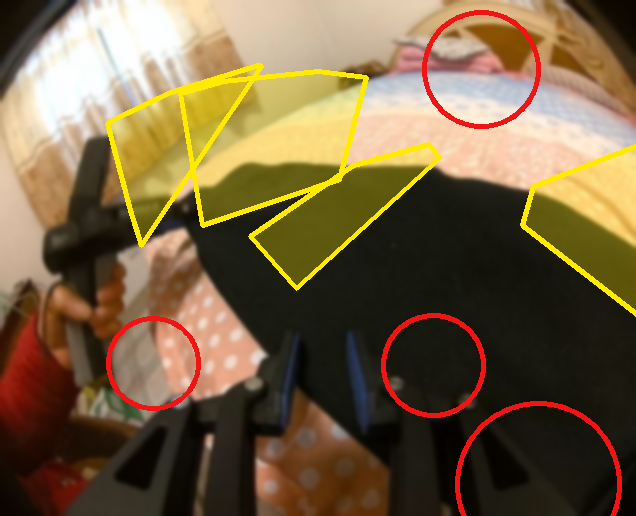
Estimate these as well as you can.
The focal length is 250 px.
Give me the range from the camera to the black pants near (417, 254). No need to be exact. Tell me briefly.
About 5 inches from the camera.
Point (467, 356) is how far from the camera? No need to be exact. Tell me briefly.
Approximately 4 inches.
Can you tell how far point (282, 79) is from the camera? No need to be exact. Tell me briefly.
Around 50 inches.
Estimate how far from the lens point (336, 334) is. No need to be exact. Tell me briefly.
Its depth is about 5 inches.
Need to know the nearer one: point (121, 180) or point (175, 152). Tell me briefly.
That's point (121, 180).
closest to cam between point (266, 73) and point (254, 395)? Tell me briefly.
Point (254, 395) is closer.
